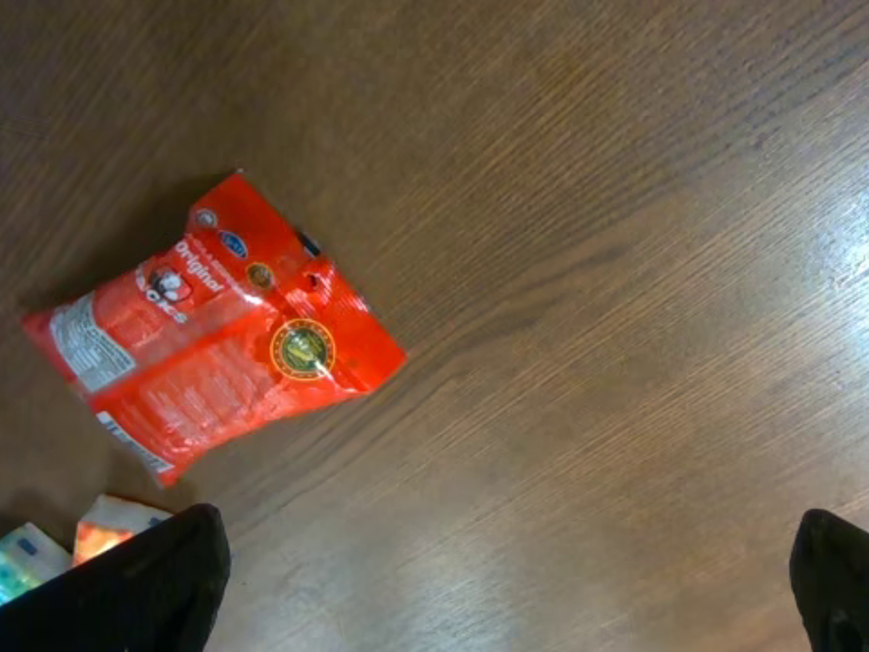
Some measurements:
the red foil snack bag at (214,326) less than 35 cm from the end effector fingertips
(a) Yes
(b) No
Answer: a
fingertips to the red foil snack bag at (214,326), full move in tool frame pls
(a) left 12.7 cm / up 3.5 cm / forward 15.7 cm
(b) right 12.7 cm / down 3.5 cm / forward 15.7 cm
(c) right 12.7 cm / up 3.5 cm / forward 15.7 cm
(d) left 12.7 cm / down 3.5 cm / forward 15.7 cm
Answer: d
